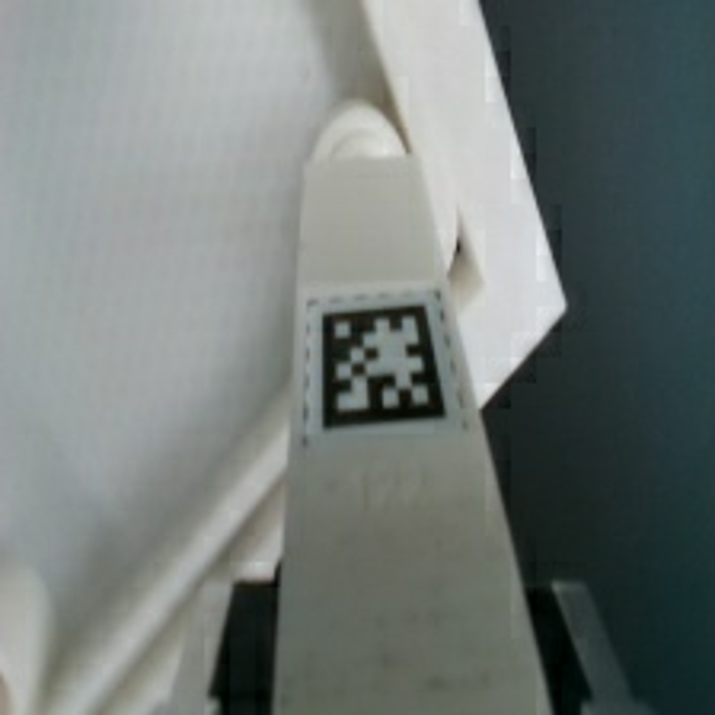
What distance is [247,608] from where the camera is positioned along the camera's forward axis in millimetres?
87

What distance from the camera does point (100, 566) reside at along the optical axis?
0.623ft

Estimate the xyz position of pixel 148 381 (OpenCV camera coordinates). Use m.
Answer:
(-0.077, 0.006, 0.181)

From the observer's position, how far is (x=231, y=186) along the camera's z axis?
17.2 cm

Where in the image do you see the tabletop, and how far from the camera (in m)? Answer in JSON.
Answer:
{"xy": [161, 320], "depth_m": 0.178}

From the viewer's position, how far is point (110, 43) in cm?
16.2

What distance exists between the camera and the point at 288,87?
16.8 centimetres

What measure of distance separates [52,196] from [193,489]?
74mm

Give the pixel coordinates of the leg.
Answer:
[391, 480]

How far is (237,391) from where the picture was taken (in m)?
0.185

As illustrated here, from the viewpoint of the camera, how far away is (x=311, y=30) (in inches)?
6.51

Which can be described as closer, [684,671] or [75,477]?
[75,477]

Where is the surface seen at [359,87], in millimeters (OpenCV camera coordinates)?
(-1, -50, 169)

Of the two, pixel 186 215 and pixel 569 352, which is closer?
pixel 186 215

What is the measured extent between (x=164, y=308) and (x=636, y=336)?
177 millimetres

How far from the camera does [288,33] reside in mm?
165

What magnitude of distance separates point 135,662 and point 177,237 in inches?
3.30

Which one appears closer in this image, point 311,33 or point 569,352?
point 311,33
